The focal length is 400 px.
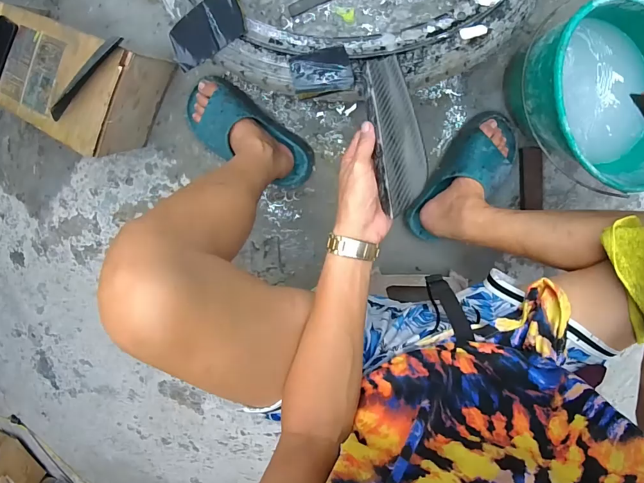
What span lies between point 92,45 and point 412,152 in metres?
0.502

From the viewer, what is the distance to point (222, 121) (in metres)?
0.608

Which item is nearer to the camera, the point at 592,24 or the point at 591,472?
the point at 591,472

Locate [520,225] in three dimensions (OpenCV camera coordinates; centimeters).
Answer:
(28.3, -2.3, 51.5)

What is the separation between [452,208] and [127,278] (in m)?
0.488

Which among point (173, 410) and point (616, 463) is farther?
point (173, 410)

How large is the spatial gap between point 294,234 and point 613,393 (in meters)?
0.913

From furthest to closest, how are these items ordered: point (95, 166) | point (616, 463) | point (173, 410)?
point (173, 410)
point (95, 166)
point (616, 463)

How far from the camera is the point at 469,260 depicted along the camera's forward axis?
29.02 inches

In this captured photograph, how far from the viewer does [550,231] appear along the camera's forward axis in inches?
18.71

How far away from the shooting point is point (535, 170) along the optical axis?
64.5cm

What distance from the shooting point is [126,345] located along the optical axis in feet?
0.940

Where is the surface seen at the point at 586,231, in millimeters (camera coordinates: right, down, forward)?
(343, -11, 434)

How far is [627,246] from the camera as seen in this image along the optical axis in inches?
14.12

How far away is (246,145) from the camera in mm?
588

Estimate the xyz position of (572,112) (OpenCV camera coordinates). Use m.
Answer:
(0.382, -0.203, 0.500)

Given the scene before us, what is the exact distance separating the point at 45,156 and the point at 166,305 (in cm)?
70.8

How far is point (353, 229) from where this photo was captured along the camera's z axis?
0.402m

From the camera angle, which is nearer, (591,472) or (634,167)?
(591,472)

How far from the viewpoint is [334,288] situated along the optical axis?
39.8 centimetres

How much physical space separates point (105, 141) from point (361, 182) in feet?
1.439

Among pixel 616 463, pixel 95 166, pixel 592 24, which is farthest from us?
pixel 95 166

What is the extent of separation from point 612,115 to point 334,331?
532 mm
